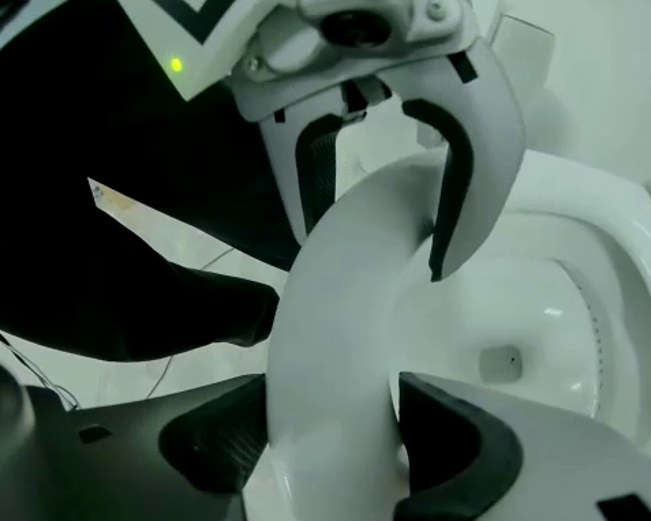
Prompt: Estimate the distance that separates the point at (332,101) and the point at (456,201). Answer in m.
Response: 0.066 m

Prompt: From the camera's point of view, which is nearer: the point at (470,184) or the point at (229,254)?
Response: The point at (470,184)

Prompt: Does the point at (418,135) sit beyond the 0.75 m mark from the camera? Reply YES or NO.
Response: NO

Prompt: Which is at a greater distance from the camera, the point at (456,201) or the point at (168,371)?
Response: The point at (168,371)

Prompt: Give me the depth of the point at (332,101). Answer in m.
Response: 0.073 m

Prompt: depth from camera for the point at (298,86)
Answer in m.
Response: 0.072 m

Prompt: I'm wondering how far the point at (229,254) is from the point at (418,135). Answer in m.
Response: 0.812 m

Prompt: What's the as-the-crow-flies distance from the point at (168,371) to the point at (470,184), in m?
Response: 1.018 m

